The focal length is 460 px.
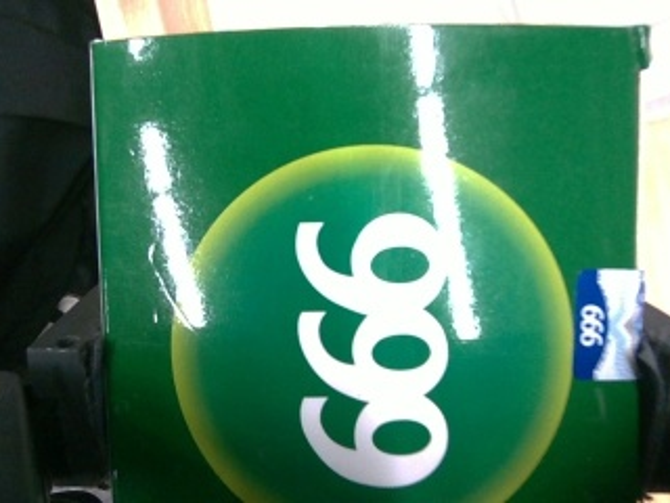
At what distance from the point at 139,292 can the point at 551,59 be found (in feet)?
0.22

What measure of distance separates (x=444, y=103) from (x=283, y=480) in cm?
5.9

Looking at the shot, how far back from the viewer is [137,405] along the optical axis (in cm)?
6.6

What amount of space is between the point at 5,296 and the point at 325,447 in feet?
1.05

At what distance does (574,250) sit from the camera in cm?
6.7

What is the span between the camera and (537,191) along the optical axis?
6.6 cm

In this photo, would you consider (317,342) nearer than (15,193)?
Yes

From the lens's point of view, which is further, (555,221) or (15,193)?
(15,193)

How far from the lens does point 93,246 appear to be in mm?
321

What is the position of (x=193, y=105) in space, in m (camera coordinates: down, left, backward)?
(-0.020, 0.020, -0.062)

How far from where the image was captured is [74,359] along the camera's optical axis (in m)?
0.06

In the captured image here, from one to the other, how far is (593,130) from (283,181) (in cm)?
4.4

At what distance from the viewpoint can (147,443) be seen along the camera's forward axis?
6.7 cm

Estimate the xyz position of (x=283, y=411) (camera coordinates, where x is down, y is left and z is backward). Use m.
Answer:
(0.023, 0.008, -0.066)

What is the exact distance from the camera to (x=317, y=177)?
63 mm

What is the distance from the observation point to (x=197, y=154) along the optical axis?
2.48 inches

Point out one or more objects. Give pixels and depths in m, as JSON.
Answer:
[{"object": "green carton", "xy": [367, 260], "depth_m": 0.065}]

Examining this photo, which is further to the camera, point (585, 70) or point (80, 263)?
point (80, 263)
